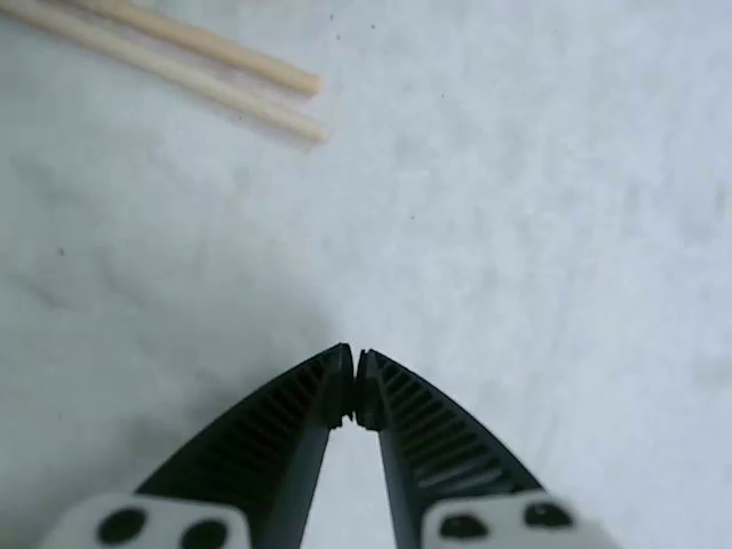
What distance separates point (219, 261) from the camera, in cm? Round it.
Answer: 16cm
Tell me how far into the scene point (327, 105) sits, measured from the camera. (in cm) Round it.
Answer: 17cm
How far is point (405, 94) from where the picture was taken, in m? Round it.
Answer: 0.18m
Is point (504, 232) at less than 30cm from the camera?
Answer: yes
